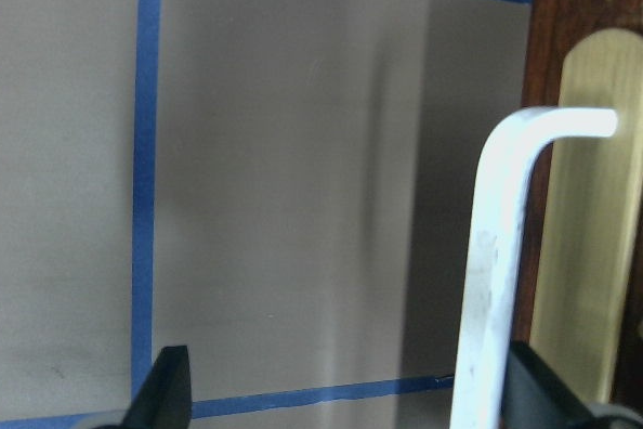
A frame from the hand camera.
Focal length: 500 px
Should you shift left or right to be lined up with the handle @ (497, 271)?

From what I can see, right.

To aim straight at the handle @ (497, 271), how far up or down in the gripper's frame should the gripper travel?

Jog 3.5 cm up.

